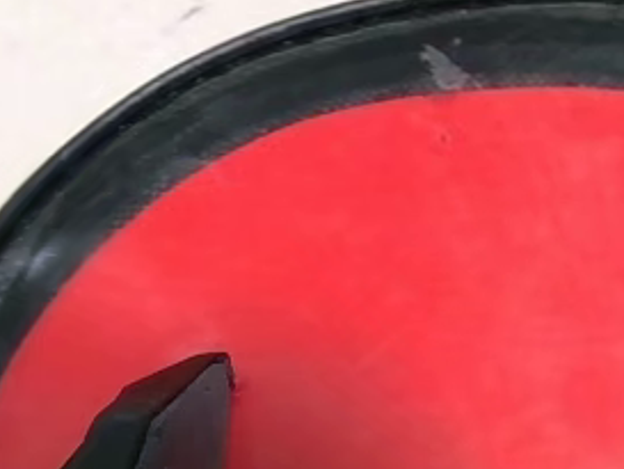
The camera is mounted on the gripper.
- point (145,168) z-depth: 13.9 cm
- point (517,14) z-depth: 14.5 cm
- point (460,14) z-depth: 14.7 cm
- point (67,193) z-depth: 13.8 cm
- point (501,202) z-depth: 12.9 cm
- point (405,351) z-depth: 11.9 cm
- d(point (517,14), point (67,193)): 7.4 cm
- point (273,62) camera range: 14.5 cm
